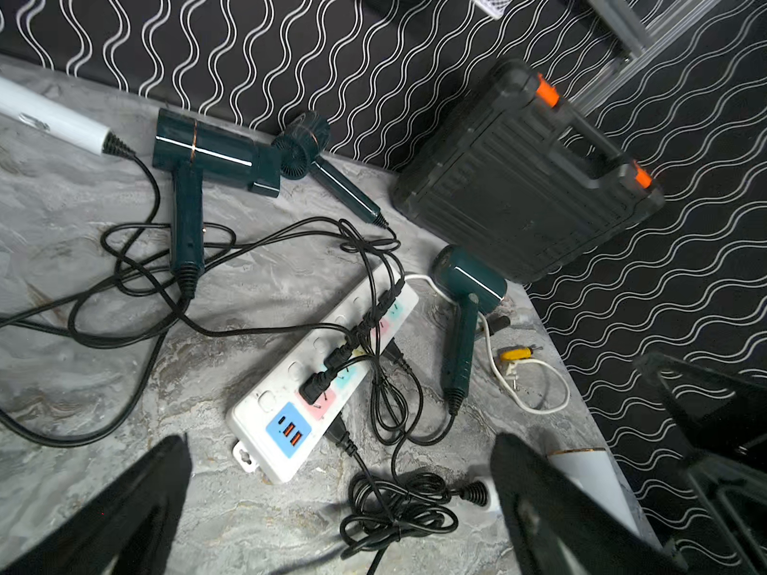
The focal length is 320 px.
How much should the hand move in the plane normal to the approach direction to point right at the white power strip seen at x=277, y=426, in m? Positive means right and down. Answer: (-0.059, 0.163)
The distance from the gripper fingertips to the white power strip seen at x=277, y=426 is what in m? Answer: 0.224
